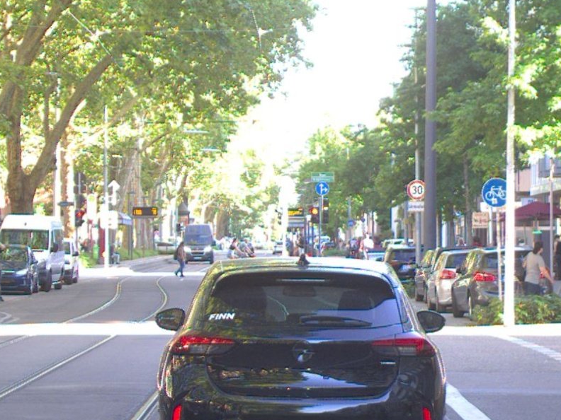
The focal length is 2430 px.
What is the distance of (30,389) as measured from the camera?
2537cm

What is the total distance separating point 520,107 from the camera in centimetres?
4793

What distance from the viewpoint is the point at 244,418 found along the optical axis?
1338cm

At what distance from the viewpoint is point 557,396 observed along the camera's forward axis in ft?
83.4

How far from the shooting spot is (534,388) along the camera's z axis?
2616cm

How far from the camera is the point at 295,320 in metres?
13.6

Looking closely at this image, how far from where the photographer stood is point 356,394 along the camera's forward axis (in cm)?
1344

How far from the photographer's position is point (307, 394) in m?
13.4
